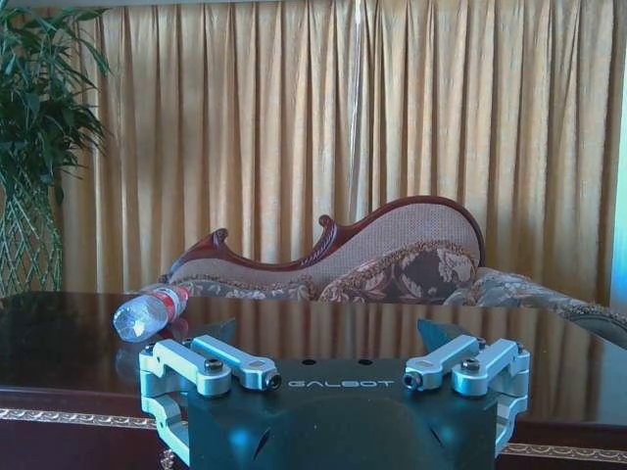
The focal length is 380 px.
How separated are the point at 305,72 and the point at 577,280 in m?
2.215

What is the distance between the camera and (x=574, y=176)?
242.5 centimetres

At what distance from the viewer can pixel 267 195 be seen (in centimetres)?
256.3

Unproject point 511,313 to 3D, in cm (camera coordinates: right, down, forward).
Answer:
(40.3, 15.3, 76.1)

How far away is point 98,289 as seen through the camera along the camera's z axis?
264.6 centimetres

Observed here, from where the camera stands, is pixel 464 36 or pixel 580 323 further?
pixel 464 36

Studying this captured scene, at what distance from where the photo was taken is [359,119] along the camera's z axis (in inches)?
97.63

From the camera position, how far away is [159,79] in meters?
2.581

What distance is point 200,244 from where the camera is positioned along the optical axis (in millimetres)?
2076

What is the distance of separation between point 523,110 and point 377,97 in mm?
932

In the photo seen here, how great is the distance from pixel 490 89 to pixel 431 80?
0.371 m

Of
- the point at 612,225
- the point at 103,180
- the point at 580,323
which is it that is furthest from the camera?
the point at 103,180

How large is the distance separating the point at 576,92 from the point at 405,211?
4.894 feet

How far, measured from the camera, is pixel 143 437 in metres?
0.433

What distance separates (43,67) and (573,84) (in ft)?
10.254

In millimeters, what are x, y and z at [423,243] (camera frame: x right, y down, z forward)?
(514, 26, 1733)

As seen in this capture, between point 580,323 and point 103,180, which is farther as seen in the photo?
point 103,180

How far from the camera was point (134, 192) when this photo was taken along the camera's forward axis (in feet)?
8.699

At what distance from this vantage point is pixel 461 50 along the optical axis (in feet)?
7.980

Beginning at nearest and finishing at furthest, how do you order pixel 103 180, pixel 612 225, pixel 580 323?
pixel 580 323, pixel 612 225, pixel 103 180

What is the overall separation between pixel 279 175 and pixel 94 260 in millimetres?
1456

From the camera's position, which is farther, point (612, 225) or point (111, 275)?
point (111, 275)

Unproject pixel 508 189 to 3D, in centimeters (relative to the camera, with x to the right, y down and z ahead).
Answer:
(128.1, -31.0, 245.6)
